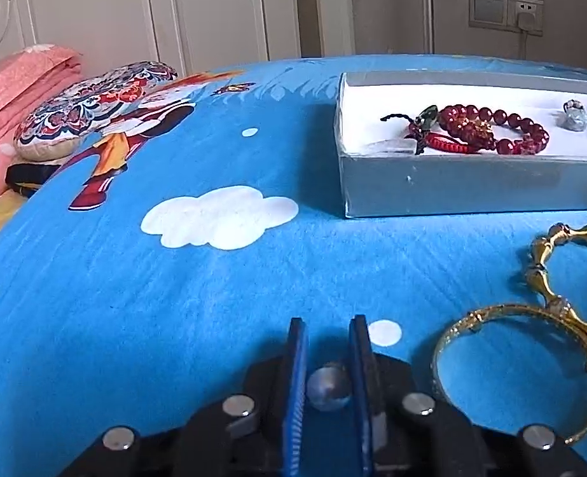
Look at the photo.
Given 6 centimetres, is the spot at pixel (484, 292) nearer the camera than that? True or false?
false

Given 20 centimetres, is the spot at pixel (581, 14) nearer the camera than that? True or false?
false

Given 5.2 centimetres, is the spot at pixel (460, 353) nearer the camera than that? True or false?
false

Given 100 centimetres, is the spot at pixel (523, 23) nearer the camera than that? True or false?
true

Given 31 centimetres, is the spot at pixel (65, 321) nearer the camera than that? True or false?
true

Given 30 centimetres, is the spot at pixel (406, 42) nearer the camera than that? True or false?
false

